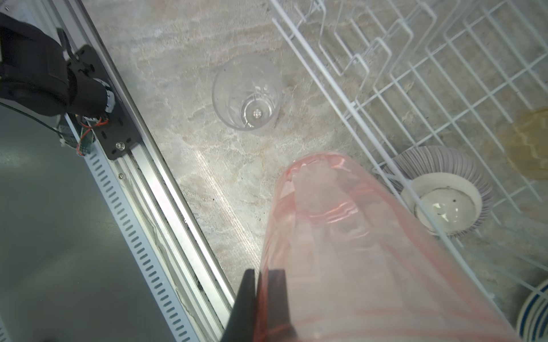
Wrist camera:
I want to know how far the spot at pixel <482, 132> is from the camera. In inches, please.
10.3
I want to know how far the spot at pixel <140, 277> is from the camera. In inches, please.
13.5
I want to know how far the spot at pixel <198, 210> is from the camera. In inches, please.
12.9
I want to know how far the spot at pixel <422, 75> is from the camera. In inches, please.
10.7
